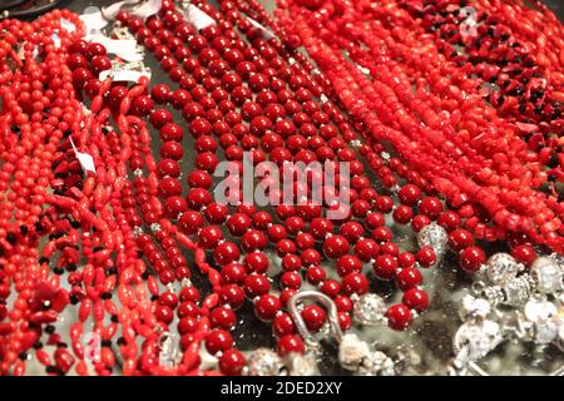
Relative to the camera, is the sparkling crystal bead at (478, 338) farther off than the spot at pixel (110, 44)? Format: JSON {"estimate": false}
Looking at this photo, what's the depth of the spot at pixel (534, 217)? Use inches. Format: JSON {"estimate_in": 18.3}
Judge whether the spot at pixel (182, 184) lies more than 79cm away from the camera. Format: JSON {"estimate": false}
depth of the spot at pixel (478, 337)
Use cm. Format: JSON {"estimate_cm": 43.2}
